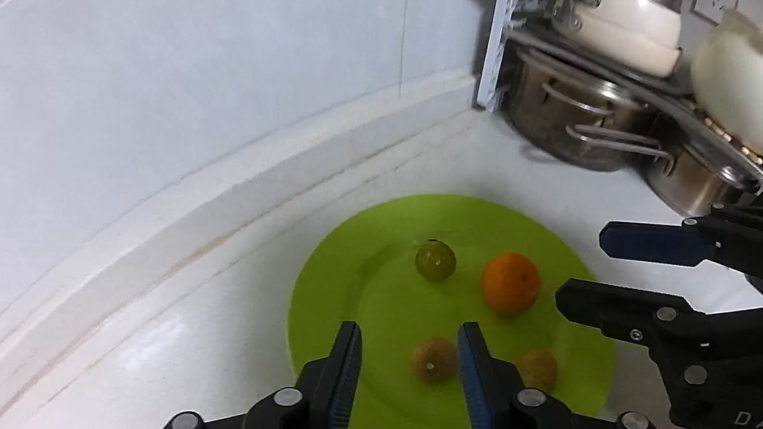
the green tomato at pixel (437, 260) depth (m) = 0.238
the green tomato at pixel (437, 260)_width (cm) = 2.9
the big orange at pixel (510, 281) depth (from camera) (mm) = 218
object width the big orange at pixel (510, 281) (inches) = 1.6
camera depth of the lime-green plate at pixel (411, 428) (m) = 0.175
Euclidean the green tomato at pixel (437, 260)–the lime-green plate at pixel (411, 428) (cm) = 11.2
